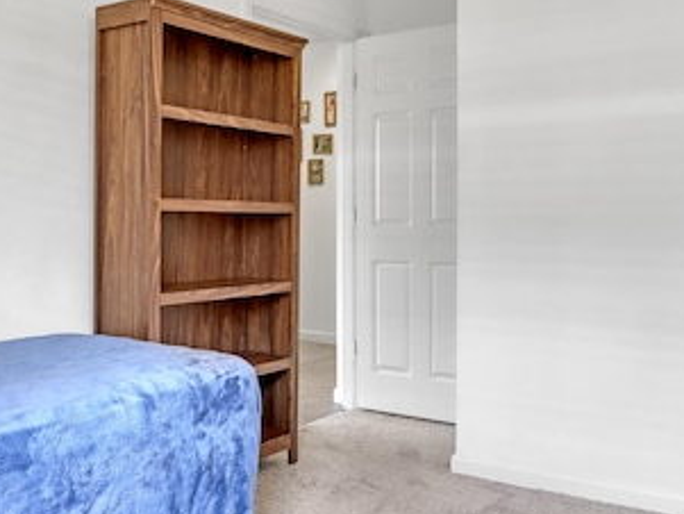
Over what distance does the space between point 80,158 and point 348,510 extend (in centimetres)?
160

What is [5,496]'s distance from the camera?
5.58 feet

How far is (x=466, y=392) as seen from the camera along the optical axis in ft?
10.2

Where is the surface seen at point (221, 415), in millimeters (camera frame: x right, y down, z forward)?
(-320, 426, 2146)

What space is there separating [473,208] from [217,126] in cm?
110

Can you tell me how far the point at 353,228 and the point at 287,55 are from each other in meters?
1.20

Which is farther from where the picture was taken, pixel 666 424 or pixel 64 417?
pixel 666 424

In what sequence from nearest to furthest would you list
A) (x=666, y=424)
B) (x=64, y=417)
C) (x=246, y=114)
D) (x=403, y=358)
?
(x=64, y=417)
(x=666, y=424)
(x=246, y=114)
(x=403, y=358)

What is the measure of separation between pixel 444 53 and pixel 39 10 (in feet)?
6.17

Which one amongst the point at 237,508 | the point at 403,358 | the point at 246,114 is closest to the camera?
the point at 237,508

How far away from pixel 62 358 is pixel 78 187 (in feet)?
2.70

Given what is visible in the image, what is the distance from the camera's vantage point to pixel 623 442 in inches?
106

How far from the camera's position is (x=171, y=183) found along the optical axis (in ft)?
10.0

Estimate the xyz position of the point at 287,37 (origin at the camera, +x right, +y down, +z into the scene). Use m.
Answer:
(-0.23, -0.94, 3.17)

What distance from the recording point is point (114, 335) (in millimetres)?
2858

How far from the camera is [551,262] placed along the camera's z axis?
2846 millimetres

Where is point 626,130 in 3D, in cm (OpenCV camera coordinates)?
(104, -46, 262)

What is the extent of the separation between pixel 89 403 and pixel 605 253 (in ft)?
5.94

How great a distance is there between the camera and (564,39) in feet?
9.03

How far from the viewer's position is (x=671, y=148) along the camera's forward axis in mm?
2529

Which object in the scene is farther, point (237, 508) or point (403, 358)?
point (403, 358)

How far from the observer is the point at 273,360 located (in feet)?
10.6

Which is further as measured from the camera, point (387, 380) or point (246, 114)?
point (387, 380)
